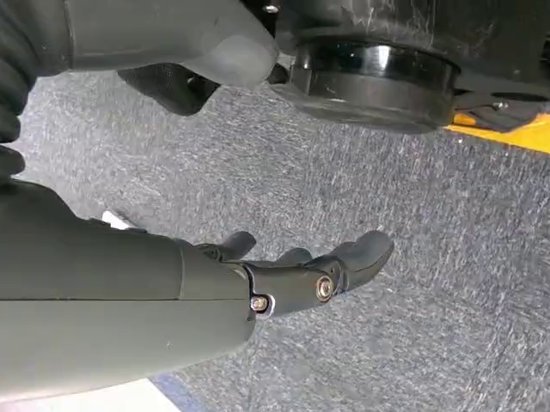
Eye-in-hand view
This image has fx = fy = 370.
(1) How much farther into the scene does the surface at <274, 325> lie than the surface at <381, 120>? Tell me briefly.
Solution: 775 mm farther.
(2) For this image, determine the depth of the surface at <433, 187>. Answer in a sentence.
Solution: It's roughly 715 mm from the lens.
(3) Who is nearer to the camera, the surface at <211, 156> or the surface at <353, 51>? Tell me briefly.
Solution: Looks like the surface at <353, 51>.
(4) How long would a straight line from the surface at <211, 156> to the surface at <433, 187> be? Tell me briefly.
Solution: Estimated: 618 mm.
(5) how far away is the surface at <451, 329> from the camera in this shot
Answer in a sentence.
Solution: It's roughly 722 mm from the lens.
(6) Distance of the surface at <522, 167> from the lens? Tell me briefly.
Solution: 621 mm from the camera.
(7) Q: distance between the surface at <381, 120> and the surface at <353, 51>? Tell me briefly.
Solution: Close to 44 mm.
